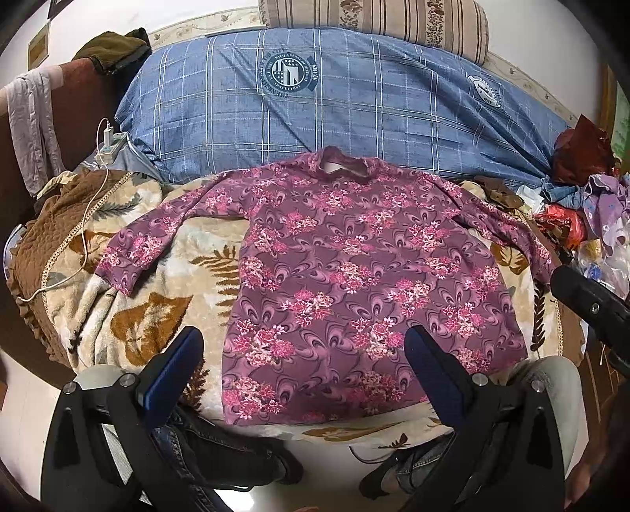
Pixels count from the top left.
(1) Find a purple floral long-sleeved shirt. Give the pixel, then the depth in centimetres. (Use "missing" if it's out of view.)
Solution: x=354, y=284, 34.4 cm
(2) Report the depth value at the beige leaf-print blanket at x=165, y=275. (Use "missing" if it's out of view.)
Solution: ~34.6 cm
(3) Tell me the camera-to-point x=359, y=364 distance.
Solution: ~26.4 cm
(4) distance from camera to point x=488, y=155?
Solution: ~51.4 cm
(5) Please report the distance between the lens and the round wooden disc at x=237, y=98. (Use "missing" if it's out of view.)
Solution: missing
